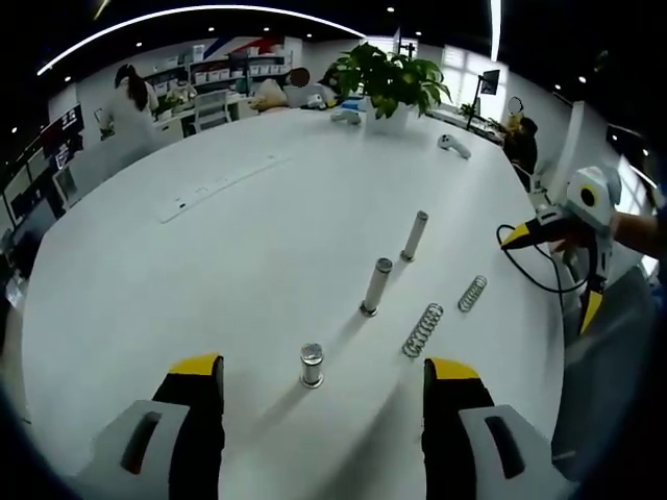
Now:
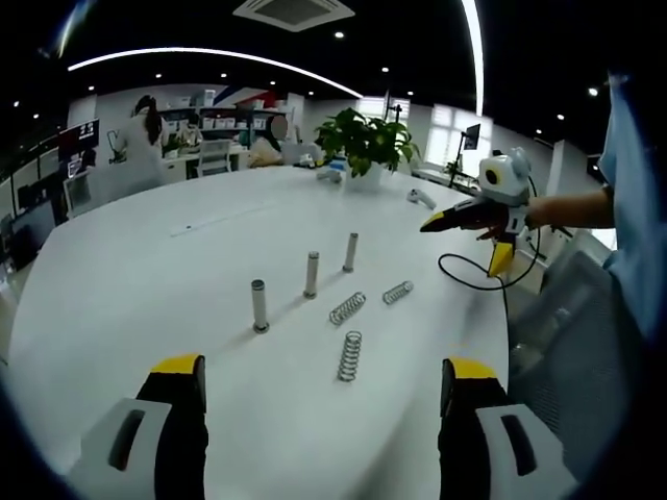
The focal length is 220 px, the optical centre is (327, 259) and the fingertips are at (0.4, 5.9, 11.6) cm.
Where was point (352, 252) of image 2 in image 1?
[417, 238]
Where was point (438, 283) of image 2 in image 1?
[506, 269]
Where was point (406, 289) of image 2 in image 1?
[480, 286]
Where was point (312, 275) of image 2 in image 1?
[377, 289]
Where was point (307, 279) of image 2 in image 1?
[370, 293]
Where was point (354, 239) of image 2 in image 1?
[422, 221]
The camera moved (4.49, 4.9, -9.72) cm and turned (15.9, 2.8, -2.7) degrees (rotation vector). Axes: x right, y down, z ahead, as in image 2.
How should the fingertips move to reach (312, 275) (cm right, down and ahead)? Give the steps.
Same point in image 1: (377, 289)
Lens distortion: small
Without the rotation = (377, 289) rotated by (-15.9, -2.8, 2.7) degrees = (366, 357)
Disparity in y = 357 - 275 = 82 px
Pixels from centre = 357 - 259 = 98 px
Depth = (focal length × move down - pixels from centre × move ahead) / disparity = (220 × 4.9 - 98 × (-9.72)) / 82 = (1078 - (-952.56)) / 82 = 2030.56 / 82 = 24.8 cm
Right of the camera = (x - centre x) × depth / focal length = (312 - 327) × 24.8 / 220 = -1.7 cm
Down from the camera = (y - centre y) × depth / focal length = (275 - 259) × 24.8 / 220 = 1.8 cm
Offset = (right, down, depth) - fingertips = (-1.7, 1.8, 24.8) - (0.4, 5.9, 11.6) = (-2.1, -4.1, 13.2) cm
Between the fingers? no
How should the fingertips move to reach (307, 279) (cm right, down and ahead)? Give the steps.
Same point in image 1: (370, 293)
Lens distortion: small
Without the rotation = (370, 293) rotated by (-15.9, -2.8, 2.7) degrees = (359, 361)
Disparity in y = 361 - 279 = 82 px
Pixels from centre = 361 - 259 = 102 px
Depth = (focal length × move down - pixels from centre × move ahead) / disparity = (220 × 4.9 - 102 × (-9.72)) / 82 = (1078 - (-991.44)) / 82 = 2069.44 / 82 = 25.2 cm
Right of the camera = (x - centre x) × depth / focal length = (307 - 327) × 25.2 / 220 = -2.3 cm
Down from the camera = (y - centre y) × depth / focal length = (279 - 259) × 25.2 / 220 = 2.3 cm
Offset = (right, down, depth) - fingertips = (-2.3, 2.3, 25.2) - (0.4, 5.9, 11.6) = (-2.7, -3.6, 13.6) cm
Between the fingers? no
